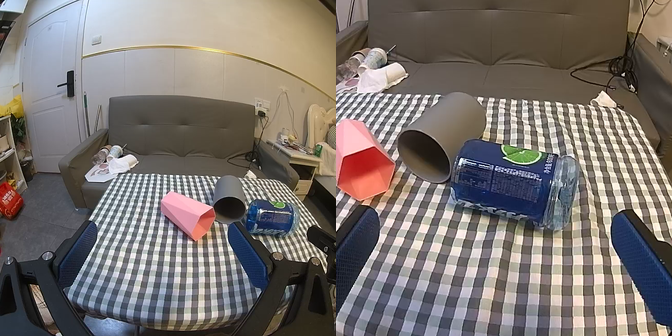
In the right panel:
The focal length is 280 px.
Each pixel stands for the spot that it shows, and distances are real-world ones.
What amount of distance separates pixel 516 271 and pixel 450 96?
0.712 feet

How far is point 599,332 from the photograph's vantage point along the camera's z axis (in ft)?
0.62

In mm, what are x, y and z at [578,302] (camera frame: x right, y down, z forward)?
(62, 115, 211)

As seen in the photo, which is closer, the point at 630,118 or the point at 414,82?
the point at 630,118

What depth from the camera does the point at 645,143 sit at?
1.248 ft

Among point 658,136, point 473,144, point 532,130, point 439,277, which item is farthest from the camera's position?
point 658,136

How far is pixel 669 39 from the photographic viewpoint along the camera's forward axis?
1.07 meters

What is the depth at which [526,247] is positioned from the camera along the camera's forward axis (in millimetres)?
255

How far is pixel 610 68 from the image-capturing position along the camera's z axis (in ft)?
3.51

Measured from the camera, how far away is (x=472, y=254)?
0.24 meters

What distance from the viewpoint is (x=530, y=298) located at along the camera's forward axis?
21.5 centimetres

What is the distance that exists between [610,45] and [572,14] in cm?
20.7

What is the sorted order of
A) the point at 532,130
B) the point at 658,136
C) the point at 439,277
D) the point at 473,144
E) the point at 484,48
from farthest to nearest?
1. the point at 484,48
2. the point at 658,136
3. the point at 532,130
4. the point at 473,144
5. the point at 439,277

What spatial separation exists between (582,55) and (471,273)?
106.1 cm

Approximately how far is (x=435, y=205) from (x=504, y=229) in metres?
0.08

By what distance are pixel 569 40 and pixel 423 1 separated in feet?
2.12

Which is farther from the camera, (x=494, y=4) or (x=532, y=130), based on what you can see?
(x=494, y=4)

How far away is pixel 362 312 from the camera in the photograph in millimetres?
189

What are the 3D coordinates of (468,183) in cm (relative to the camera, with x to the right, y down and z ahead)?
(-3.1, 1.4, 24.6)

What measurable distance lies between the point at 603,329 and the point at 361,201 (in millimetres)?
271

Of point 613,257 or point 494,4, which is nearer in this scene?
point 613,257

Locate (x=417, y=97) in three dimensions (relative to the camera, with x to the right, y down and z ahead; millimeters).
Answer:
(-152, -121, 457)

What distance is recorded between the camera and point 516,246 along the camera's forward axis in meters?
0.25
